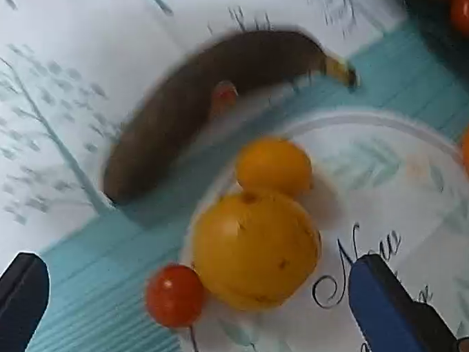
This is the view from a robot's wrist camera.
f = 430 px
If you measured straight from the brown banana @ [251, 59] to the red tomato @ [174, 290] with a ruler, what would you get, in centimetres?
about 11.7 cm
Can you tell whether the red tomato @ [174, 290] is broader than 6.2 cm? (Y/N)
N
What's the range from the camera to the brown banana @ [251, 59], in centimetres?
about 21.1 cm
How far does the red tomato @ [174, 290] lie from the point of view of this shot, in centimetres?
about 17.4 cm
